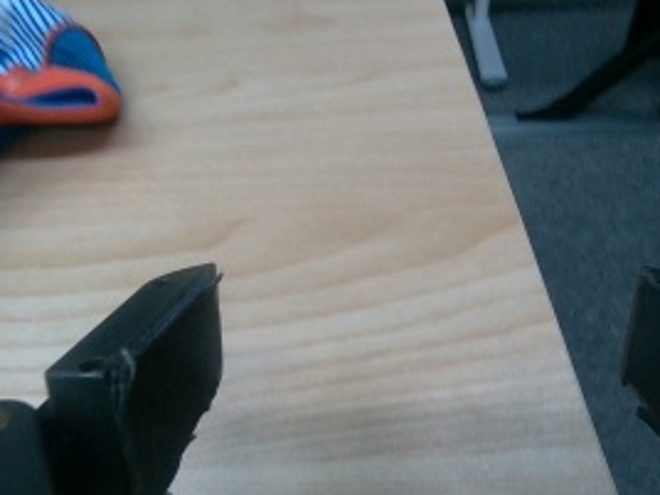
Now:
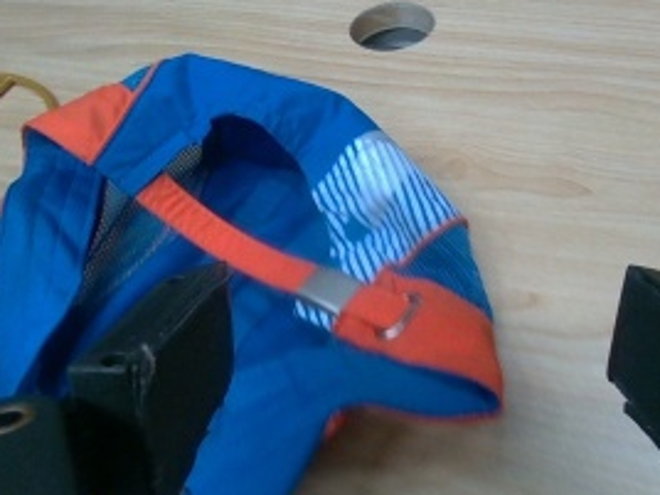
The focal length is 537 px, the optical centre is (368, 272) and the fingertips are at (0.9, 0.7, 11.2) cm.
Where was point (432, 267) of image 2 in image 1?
[61, 62]
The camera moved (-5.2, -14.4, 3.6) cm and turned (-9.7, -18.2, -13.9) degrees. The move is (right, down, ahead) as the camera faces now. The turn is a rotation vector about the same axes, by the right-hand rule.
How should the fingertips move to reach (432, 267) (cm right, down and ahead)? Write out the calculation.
Same point in image 1: (61, 62)
Lens distortion: small
With the camera's turn undone = (61, 62) rotated by (9.7, 18.2, 13.9) degrees = (306, -70)
Shift in y = -70 − 267 = -337 px
Pixels from centre = -70 − 272 = -342 px
Depth = (focal length × move down − pixels from centre × move ahead) ÷ shift = (537 × (-14.4) − (-342) × 3.6) ÷ (-337) = (-7732.8 − (-1231.2)) ÷ (-337) = -6501.6 ÷ (-337) = 19.3 cm
Right of the camera = (x − centre x) × depth ÷ focal length = (432 − 368) × 19.3 ÷ 537 = 2.3 cm
Down from the camera = (y − centre y) × depth ÷ focal length = (267 − 272) × 19.3 ÷ 537 = -0.2 cm
Offset = (right, down, depth) − fingertips = (2.3, -0.2, 19.3) − (0.9, 0.7, 11.2) = (1.4, -0.9, 8.1) cm
If I closed now, would that point be between the fingertips? no
